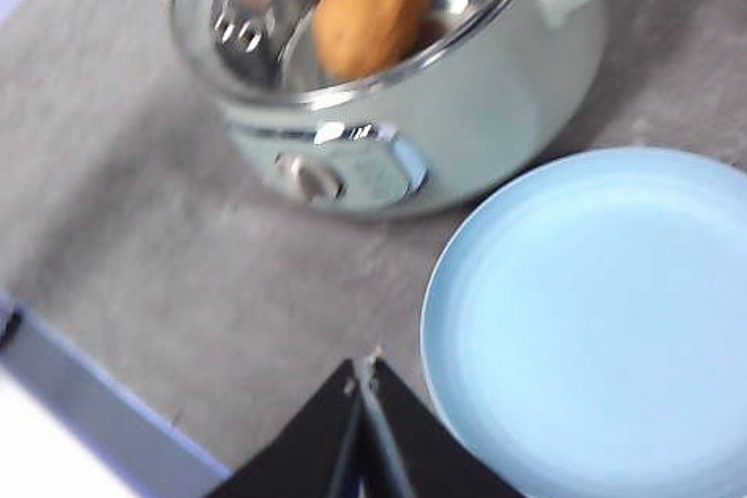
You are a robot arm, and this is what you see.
Operator: Up or down, going by the wrist camera, to point the end effector at the orange-brown potato at (375, 13)?
Robot: up
Operator: The light-blue plate at (635, 328), relative to the gripper: left side or right side?
Robot: right
Operator: Looking down the gripper's axis, how far ahead of the tips is the orange-brown potato at (375, 13) in inches? Leave out the unit.
Robot: 13.1
